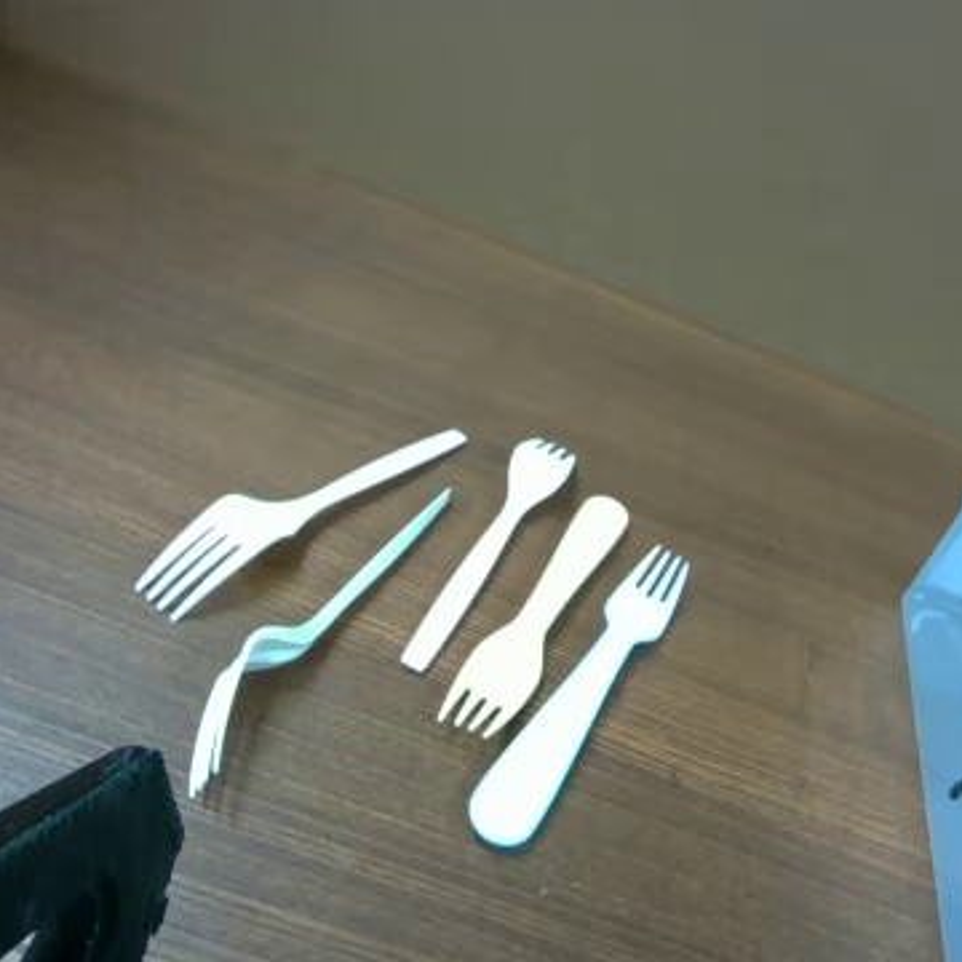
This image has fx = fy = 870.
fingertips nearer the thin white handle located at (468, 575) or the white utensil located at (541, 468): thin white handle
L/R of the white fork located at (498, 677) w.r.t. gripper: left
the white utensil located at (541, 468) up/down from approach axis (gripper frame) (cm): 10.2 down
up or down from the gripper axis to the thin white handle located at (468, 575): down
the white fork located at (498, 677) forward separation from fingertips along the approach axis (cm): 17.7
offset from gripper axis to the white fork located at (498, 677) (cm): 3.3 left, 12.7 down
